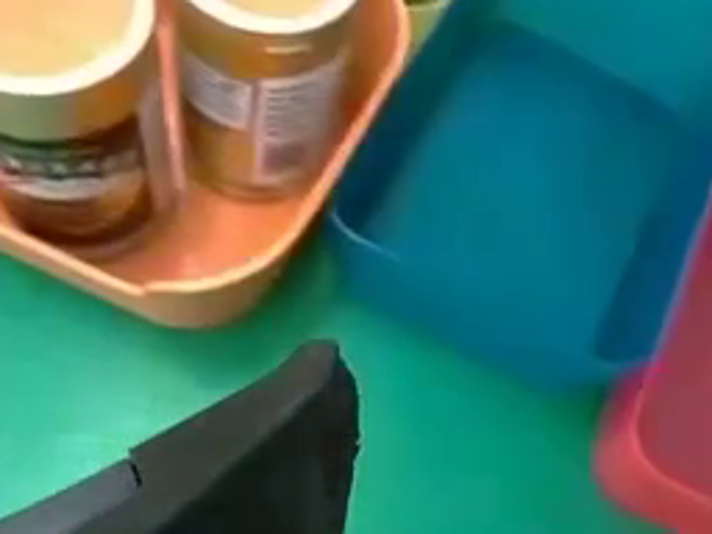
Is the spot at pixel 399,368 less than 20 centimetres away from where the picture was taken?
No.
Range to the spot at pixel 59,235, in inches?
Maybe 13.0 inches.
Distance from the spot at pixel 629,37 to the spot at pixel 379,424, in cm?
That's roughly 21.4 centimetres.
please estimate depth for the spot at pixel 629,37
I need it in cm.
The depth is 40.7 centimetres.
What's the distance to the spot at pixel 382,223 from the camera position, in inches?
That's 15.0 inches.
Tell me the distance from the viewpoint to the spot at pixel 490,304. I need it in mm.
It's about 301 millimetres away.
